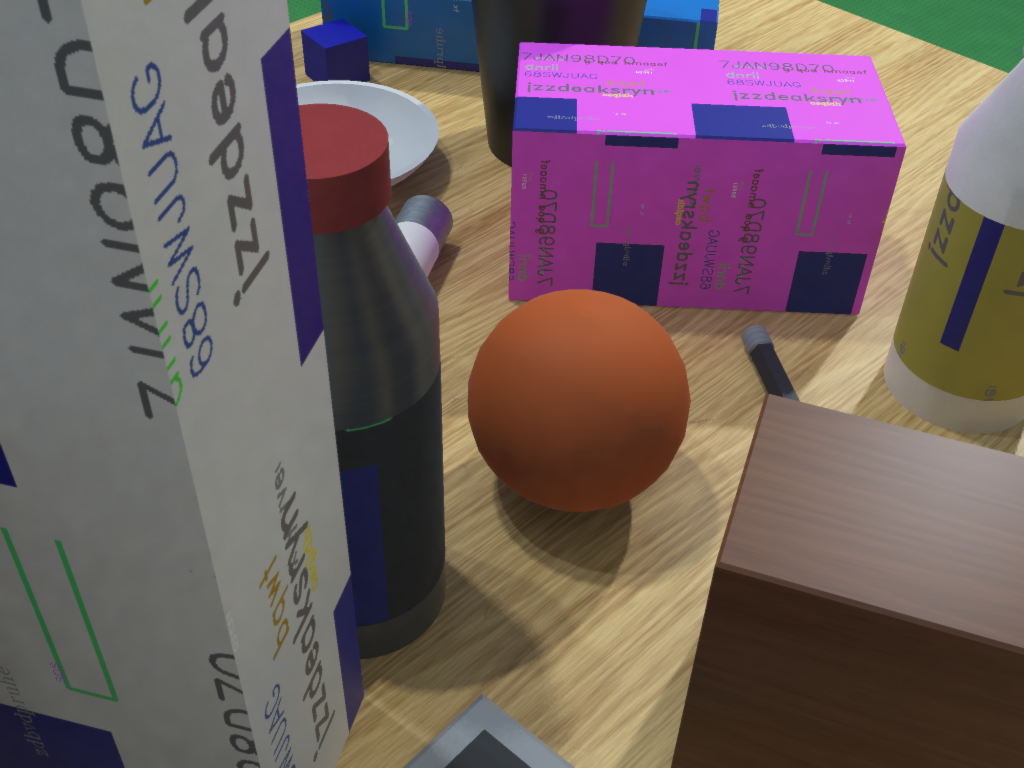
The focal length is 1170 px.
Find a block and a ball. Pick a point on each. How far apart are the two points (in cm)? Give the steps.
Block: pixel (335, 52), depth ~ 54.5 cm
Ball: pixel (578, 400), depth ~ 31.9 cm
Difference across the image ~ 18.8 cm
Depth difference = 54.5 - 31.9 = 22.6 cm
Distance = sqrt(difference across the image**2 + depth difference**2) = sqrt(18.8**2 + 22.6**2) = 29.4 cm
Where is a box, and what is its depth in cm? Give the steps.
Position in the image: (700, 176)
Edge pixels: (512, 170), (894, 186)
Apparent span = sqrt((894 - 512)**2 + (186 - 170)**2) = 382 px
Actual span ~ 13.1 cm
Distance from the camera = focal length * actual span / apparent span = 1170 * 13.1 / 382 = 40.1 cm
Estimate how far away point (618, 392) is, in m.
0.32
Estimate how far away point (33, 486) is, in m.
0.19
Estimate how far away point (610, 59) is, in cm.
43.0
